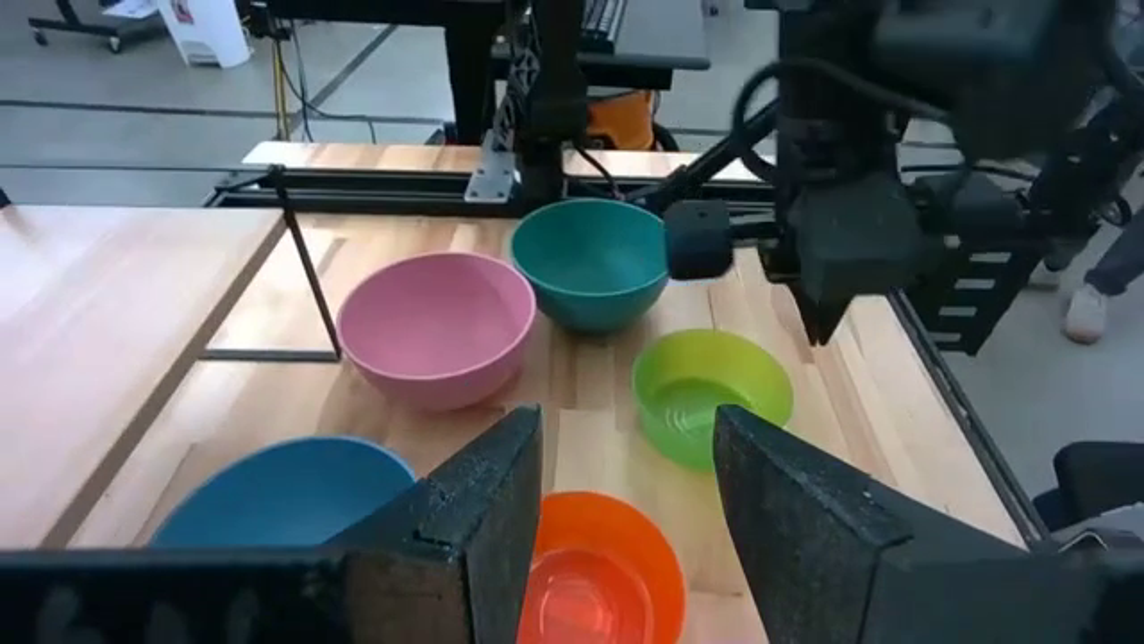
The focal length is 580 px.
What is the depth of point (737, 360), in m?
0.48
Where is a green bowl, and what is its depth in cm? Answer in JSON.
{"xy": [705, 369], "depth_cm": 48.6}
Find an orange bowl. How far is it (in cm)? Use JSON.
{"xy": [605, 596], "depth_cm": 35.4}
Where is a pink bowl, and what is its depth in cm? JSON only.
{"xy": [435, 319], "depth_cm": 50.0}
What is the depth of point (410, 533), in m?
0.06
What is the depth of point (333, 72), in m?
3.12
